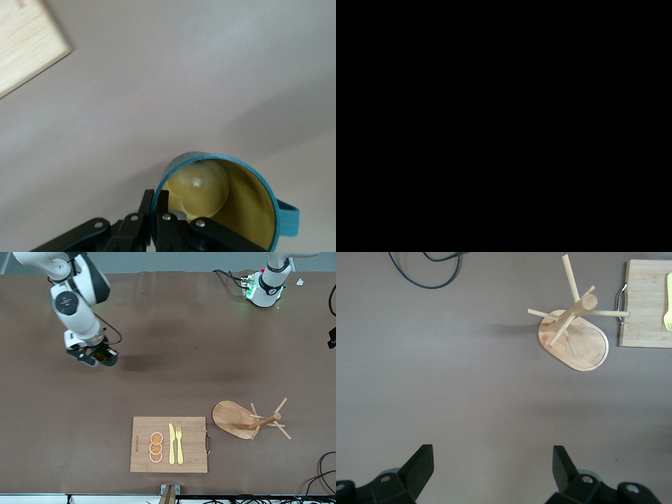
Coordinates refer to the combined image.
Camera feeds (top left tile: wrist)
The cup at 221,202 appears at a camera distance of 21cm.
Pixel 99,71 appears at a camera distance of 33cm.
Pixel 318,177 appears at a camera distance of 34cm.
